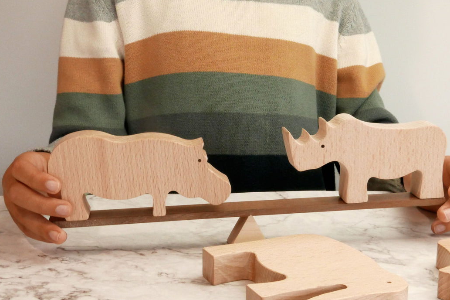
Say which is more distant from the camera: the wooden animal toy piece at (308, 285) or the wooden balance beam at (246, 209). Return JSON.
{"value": "wooden balance beam"}
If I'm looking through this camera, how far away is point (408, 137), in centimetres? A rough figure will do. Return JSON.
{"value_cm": 52}
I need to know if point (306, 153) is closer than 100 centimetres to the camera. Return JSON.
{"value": true}
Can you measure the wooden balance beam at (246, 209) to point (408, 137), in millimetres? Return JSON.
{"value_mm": 137}
